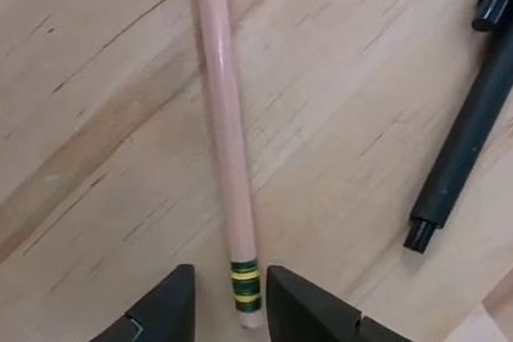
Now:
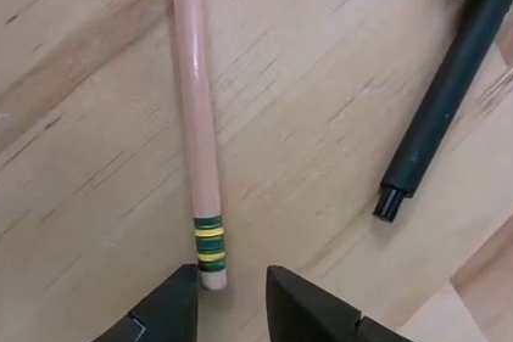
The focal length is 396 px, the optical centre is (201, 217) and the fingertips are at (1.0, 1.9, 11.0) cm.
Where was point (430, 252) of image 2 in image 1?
[461, 277]
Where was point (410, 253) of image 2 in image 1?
[441, 279]
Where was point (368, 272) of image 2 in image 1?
[401, 299]
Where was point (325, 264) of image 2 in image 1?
[359, 293]
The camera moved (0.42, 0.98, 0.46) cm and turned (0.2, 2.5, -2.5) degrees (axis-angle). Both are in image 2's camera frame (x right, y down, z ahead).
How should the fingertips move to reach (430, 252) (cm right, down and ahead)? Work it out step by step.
In image 1: (461, 277)
Lens distortion: small
Corrected for the turn = (461, 277) rotated by (-0.2, -2.5, 2.5) degrees = (434, 287)
Disparity in y = 287 − 252 = 35 px
Pixels from centre = 287 − 217 = 70 px
Depth = (focal length × move down − pixels from centre × move ahead) / disparity = (396 × 0.98 − 70 × 0.46) / 35 = (388.08 − 32.2) / 35 = 355.88 / 35 = 10.2 cm
Right of the camera = (x − centre x) × depth / focal length = (430 − 201) × 10.2 / 396 = 5.9 cm
Down from the camera = (y − centre y) × depth / focal length = (252 − 217) × 10.2 / 396 = 0.9 cm
From the fingertips = (right, down, depth) − fingertips = (5.9, 0.9, 10.2) − (1.0, 1.9, 11.0) = (4.9, -1.0, -0.8) cm
Would the fingertips close on that exact spot? maybe
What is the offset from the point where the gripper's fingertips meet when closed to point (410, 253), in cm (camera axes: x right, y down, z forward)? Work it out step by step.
In image 1: (441, 279)
Lens distortion: small
Corrected for the turn = (441, 279) rotated by (-0.2, -2.5, 2.5) degrees = (415, 289)
Disparity in y = 289 − 253 = 36 px
Pixels from centre = 289 − 217 = 72 px
Depth = (focal length × move down − pixels from centre × move ahead) / disparity = (396 × 0.98 − 72 × 0.46) / 36 = (388.08 − 33.12) / 36 = 354.96 / 36 = 9.9 cm
Right of the camera = (x − centre x) × depth / focal length = (410 − 201) × 9.9 / 396 = 5.2 cm
Down from the camera = (y − centre y) × depth / focal length = (253 − 217) × 9.9 / 396 = 0.9 cm
From the fingertips = (right, down, depth) − fingertips = (5.2, 0.9, 9.9) − (1.0, 1.9, 11.0) = (4.2, -1.0, -1.1) cm
Would the fingertips close on that exact spot? maybe
